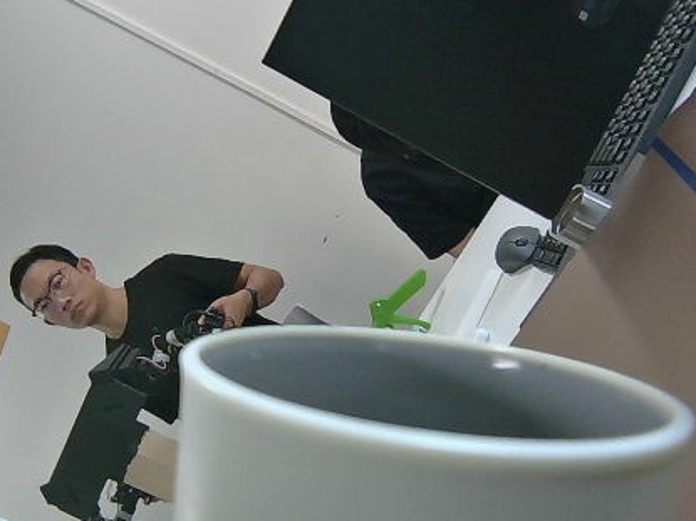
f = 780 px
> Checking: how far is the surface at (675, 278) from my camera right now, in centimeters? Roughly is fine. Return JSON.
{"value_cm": 58}
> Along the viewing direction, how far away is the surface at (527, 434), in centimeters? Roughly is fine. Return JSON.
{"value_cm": 16}
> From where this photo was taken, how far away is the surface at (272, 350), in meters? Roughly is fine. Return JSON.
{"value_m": 0.15}
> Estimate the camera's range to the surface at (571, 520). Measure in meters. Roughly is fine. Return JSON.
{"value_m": 0.11}
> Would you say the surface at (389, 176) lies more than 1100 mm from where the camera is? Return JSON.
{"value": true}
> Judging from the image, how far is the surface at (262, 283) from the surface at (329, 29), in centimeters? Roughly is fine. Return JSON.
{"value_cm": 145}
